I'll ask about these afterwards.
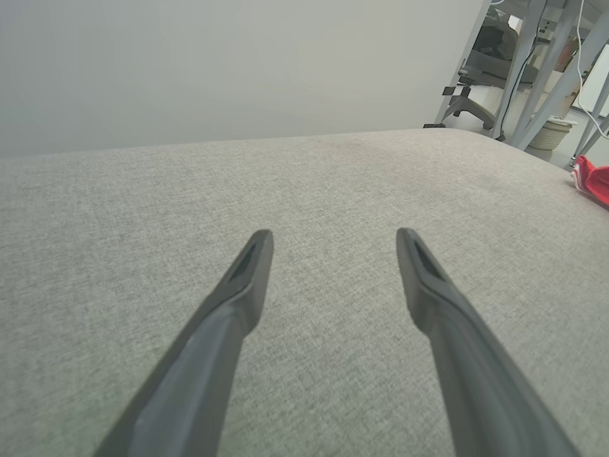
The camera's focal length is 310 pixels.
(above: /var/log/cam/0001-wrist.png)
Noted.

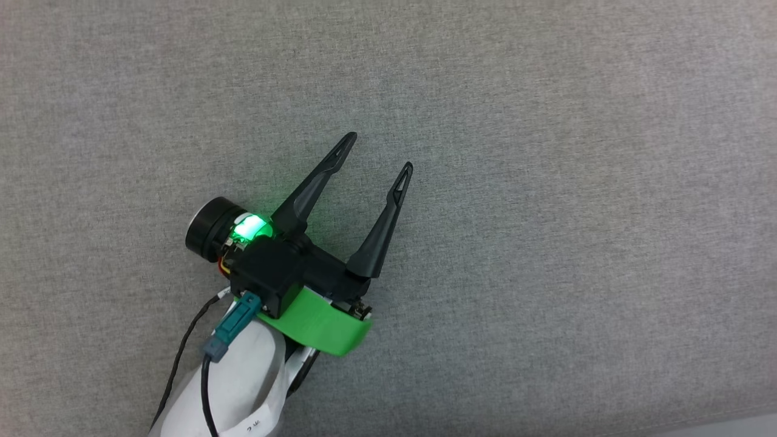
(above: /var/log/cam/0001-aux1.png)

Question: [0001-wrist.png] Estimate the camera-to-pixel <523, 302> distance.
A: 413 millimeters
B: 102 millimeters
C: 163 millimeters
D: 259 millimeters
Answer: C

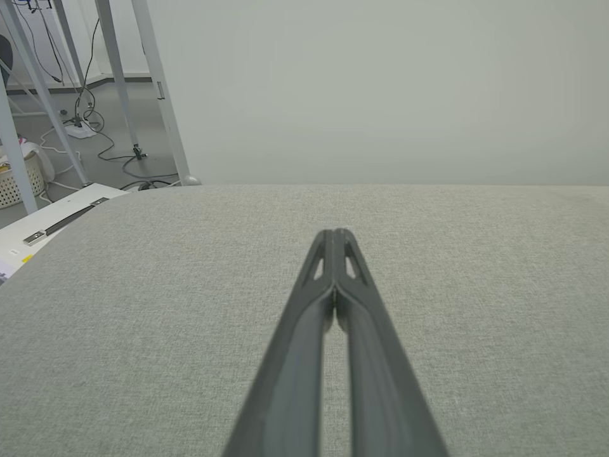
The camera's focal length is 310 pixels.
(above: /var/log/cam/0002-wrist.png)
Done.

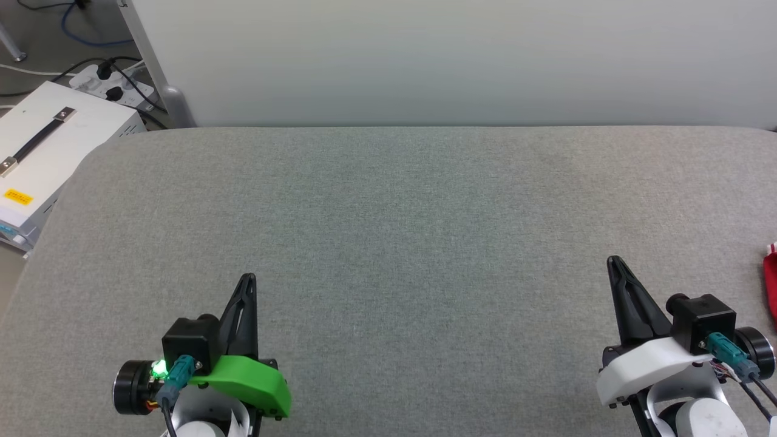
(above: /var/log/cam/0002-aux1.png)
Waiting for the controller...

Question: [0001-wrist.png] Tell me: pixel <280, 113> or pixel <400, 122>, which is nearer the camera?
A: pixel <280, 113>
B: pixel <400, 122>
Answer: A

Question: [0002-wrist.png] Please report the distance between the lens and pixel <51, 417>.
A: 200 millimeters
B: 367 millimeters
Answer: A

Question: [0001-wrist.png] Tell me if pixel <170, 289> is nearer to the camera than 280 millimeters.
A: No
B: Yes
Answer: B

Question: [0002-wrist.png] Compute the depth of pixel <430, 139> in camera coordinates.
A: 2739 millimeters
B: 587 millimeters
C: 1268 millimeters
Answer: B

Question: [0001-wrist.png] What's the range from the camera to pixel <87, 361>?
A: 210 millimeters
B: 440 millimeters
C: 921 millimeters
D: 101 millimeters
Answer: D

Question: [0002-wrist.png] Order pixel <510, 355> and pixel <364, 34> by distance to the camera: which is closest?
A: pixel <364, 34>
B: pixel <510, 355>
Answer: B

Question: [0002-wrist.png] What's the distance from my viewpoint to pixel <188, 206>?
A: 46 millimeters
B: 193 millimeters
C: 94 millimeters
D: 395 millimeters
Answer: D

